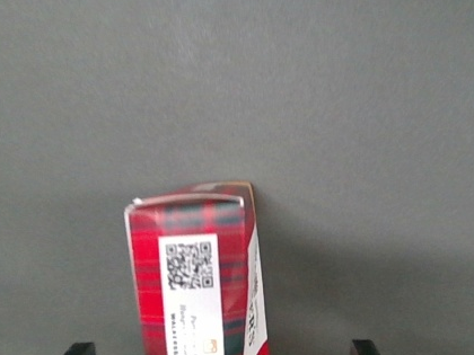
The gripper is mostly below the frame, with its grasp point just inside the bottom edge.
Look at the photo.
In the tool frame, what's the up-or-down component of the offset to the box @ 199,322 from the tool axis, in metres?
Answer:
up: 0.014
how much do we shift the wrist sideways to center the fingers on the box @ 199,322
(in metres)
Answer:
left: 0.006
